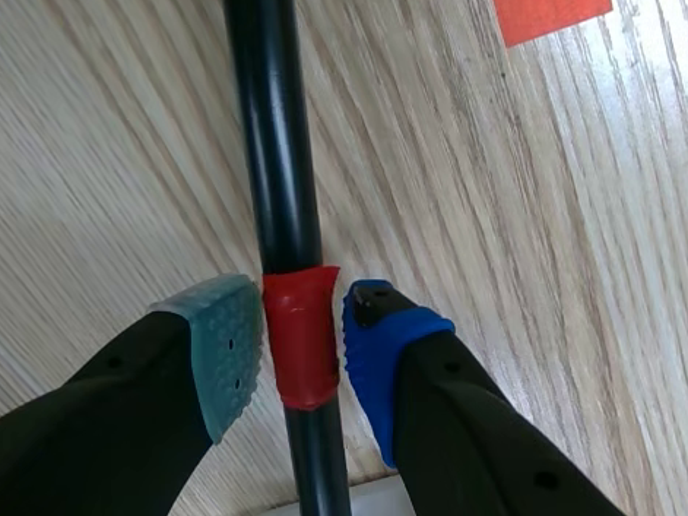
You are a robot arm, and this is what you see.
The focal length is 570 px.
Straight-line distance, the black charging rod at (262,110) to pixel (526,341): 89 mm.
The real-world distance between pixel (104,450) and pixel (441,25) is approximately 95 mm.
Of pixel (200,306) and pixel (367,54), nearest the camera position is pixel (200,306).
